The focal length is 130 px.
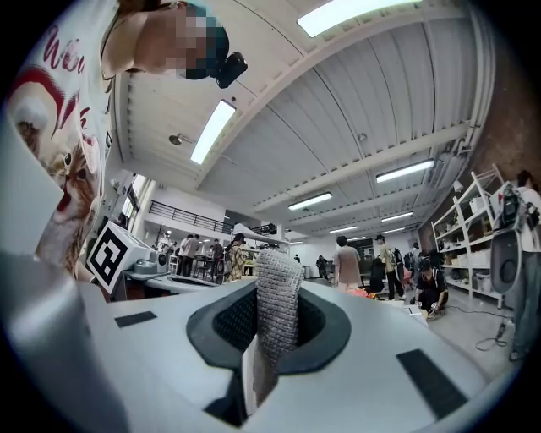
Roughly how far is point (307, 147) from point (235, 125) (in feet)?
4.138

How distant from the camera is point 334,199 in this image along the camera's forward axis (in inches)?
146.18

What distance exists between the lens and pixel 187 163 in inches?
95.80

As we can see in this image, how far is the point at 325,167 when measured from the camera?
247.6 centimetres

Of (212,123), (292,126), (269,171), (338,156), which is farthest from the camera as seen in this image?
(269,171)

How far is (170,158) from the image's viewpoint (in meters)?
2.236

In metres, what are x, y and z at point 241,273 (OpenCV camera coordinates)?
(-0.562, 1.041, 2.148)

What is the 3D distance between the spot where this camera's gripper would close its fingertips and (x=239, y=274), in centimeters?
232.9

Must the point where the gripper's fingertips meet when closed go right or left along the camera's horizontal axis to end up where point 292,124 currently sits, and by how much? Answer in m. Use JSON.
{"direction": "right", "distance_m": 0.314}

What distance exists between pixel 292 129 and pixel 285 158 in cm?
63.6

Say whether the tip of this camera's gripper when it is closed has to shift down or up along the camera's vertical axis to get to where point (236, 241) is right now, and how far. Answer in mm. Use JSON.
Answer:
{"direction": "down", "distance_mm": 473}

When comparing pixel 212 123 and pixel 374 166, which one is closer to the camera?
pixel 212 123

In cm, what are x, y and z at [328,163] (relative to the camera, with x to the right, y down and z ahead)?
(113.9, -106.6, 237.6)

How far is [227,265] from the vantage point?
214.6 cm

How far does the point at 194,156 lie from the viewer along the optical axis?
179.3cm

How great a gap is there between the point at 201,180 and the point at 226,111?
1.950 meters

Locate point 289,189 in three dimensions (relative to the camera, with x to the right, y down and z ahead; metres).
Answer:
(0.455, -0.697, 3.362)

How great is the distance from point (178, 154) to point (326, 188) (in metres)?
3.587

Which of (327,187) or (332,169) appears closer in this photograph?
(332,169)

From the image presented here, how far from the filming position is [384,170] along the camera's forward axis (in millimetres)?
2290

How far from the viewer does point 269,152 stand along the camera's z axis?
7.294 feet

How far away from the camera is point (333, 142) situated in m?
1.896

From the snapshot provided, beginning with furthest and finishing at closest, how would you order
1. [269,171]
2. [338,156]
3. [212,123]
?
[269,171] > [338,156] > [212,123]

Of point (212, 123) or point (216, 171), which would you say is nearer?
point (212, 123)

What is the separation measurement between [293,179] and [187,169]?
8.456 ft

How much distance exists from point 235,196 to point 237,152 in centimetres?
176.8

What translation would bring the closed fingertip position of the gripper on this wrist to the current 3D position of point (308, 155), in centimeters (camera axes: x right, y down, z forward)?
(69.5, -120.1, 212.5)
